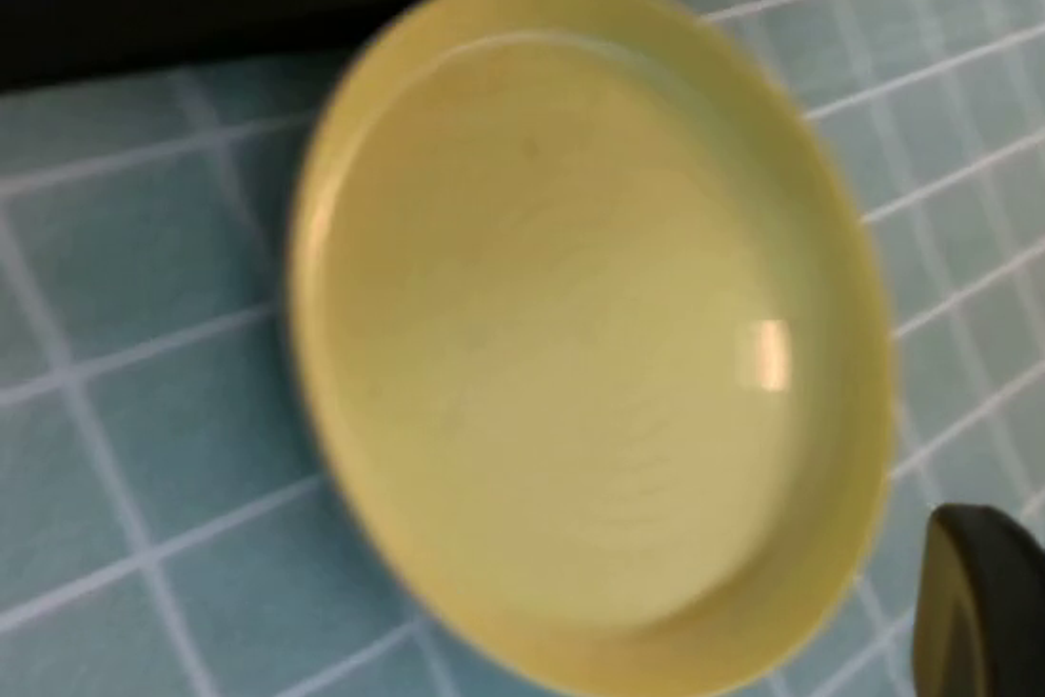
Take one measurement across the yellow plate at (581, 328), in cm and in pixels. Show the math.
Actual span ~ 20.1 cm
Edge pixels: (418, 6), (767, 669)
Span in the image = sqrt((767 - 418)**2 + (669 - 6)**2) = 749 px
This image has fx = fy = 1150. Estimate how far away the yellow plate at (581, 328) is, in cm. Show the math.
Depth = focal length * actual span / span in the image = 1150 * 20.1 / 749 = 30.9 cm
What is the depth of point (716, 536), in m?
0.344
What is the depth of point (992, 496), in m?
0.449
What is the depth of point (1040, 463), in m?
0.475
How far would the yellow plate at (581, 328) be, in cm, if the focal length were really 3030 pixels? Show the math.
Depth = focal length * actual span / span in the image = 3030 * 20.1 / 749 = 81.3 cm
